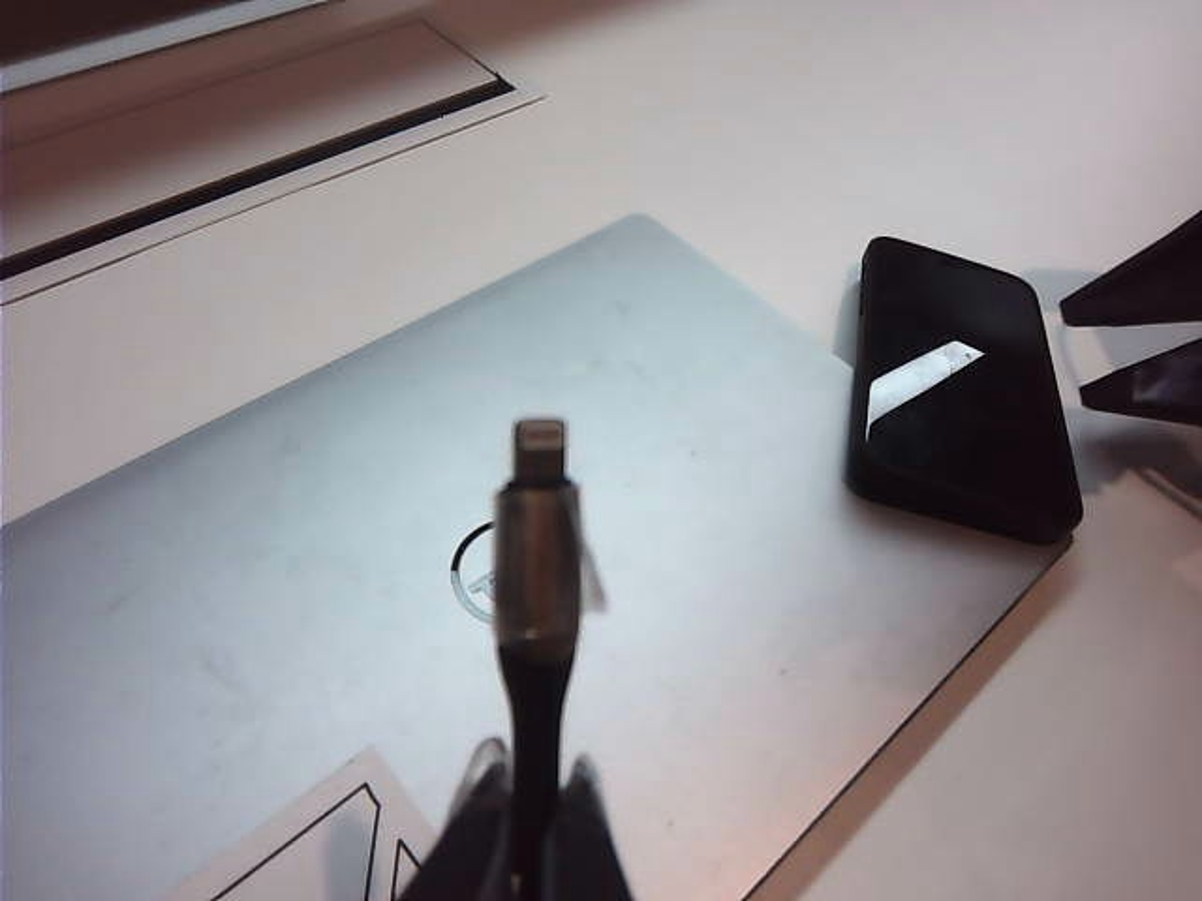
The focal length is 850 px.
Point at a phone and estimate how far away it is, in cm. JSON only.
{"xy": [958, 387], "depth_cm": 33.4}
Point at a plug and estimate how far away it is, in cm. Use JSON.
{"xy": [539, 453], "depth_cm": 9.3}
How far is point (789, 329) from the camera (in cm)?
35.5
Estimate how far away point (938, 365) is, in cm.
34.3
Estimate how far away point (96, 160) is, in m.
0.414
